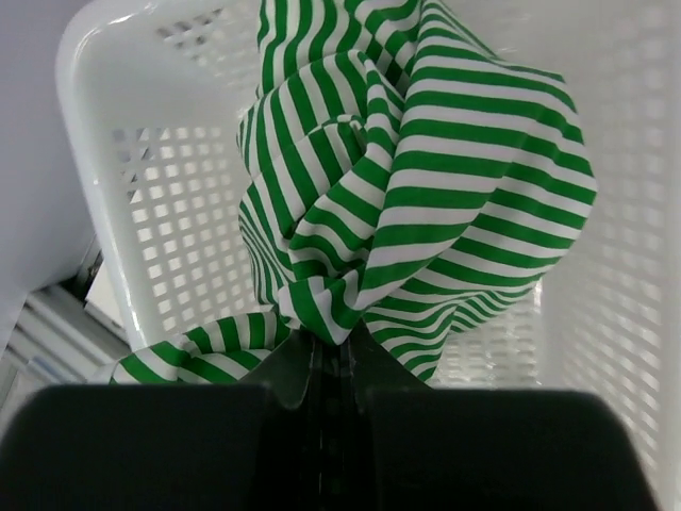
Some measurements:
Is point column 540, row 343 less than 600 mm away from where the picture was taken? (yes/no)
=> yes
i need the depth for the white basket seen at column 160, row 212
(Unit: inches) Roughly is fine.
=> Its depth is about 9 in.
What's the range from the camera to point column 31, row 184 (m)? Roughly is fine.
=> 0.29 m or so.
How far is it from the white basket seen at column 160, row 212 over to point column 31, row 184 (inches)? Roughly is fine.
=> 6 in
